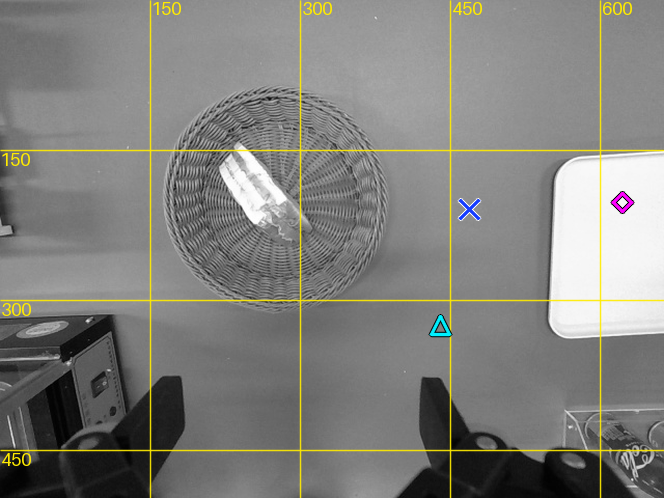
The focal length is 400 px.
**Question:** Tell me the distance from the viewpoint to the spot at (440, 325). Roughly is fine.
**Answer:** approx. 24 inches

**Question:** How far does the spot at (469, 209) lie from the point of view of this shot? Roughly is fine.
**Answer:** approx. 22 inches

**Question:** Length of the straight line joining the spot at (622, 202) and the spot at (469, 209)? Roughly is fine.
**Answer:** approx. 8 inches

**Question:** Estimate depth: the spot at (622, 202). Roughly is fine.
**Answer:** approx. 22 inches

